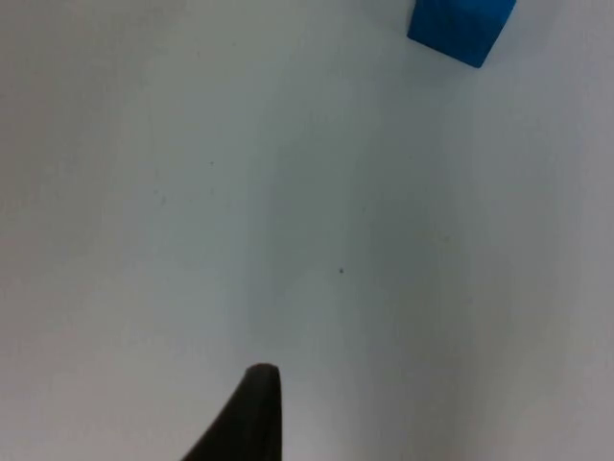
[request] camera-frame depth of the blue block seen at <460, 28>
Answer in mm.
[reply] 322
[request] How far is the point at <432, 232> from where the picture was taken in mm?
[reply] 334
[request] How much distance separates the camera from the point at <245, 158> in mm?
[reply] 346
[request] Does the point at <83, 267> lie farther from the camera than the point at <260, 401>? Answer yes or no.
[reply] Yes.
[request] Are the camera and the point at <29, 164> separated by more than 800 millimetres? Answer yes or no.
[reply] No.
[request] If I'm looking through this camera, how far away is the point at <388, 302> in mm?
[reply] 327
